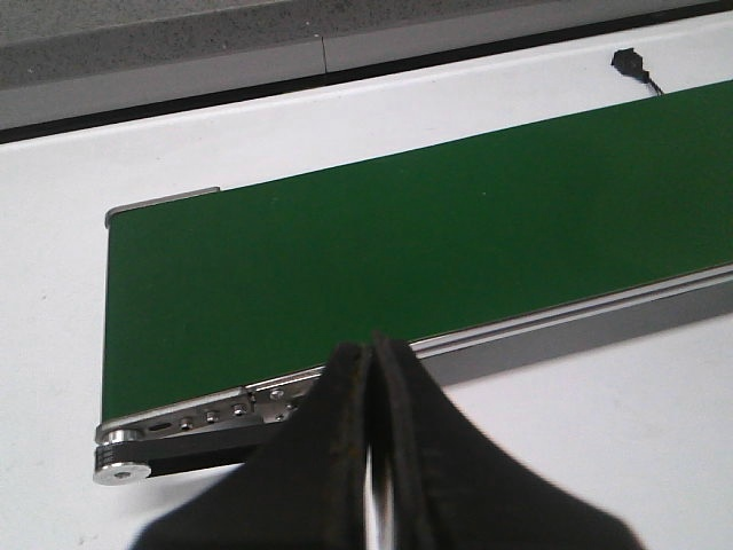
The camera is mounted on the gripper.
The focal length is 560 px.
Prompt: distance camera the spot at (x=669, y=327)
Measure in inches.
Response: 15.1

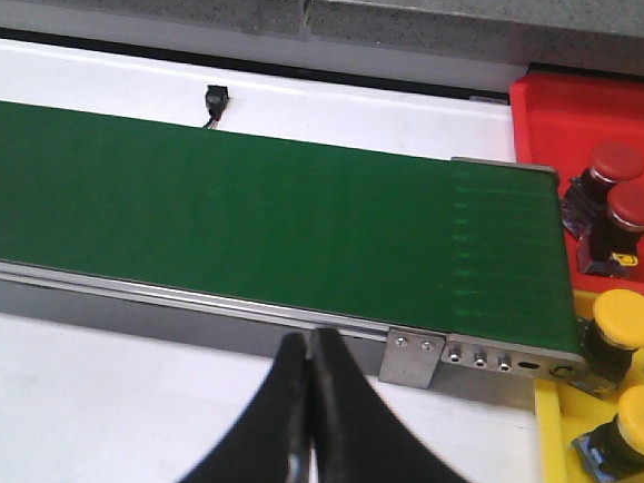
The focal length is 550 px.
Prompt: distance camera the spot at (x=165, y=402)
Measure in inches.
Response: 14.3

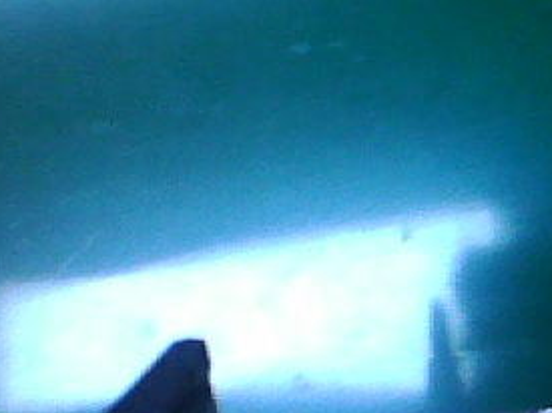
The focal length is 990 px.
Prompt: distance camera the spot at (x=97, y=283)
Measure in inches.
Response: 11.2

